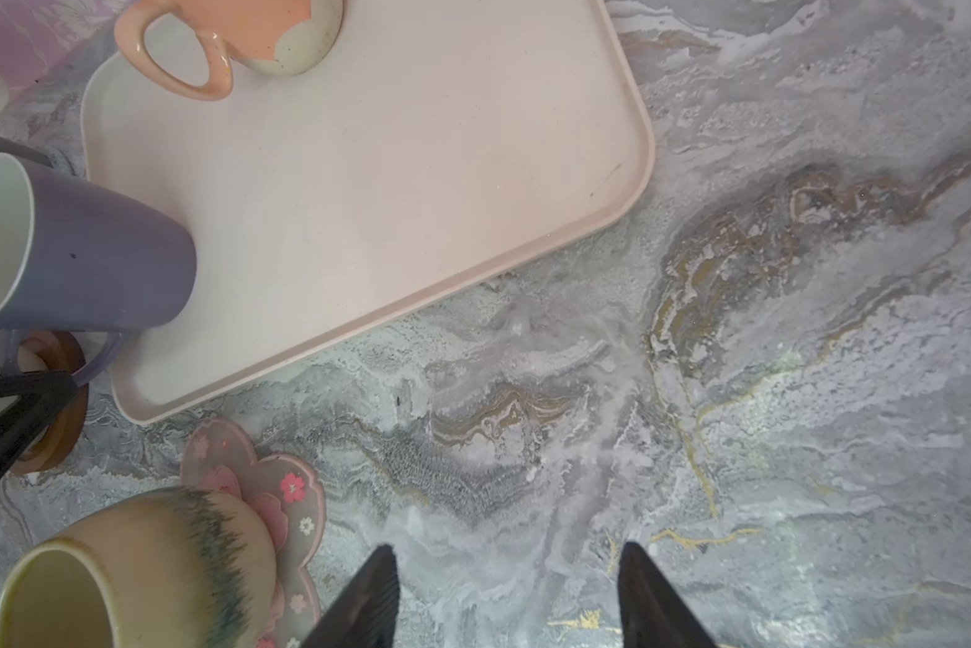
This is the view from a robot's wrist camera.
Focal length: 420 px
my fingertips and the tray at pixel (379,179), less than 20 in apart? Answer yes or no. yes
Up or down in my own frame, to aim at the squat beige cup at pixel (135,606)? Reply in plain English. Down in the wrist-cam view.
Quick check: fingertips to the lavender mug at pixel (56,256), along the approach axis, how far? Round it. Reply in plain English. Around 6 in to go.
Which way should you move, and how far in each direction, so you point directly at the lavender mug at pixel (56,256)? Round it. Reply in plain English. Jog 9 in left and 1 in up.
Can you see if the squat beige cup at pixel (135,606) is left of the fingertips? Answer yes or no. yes
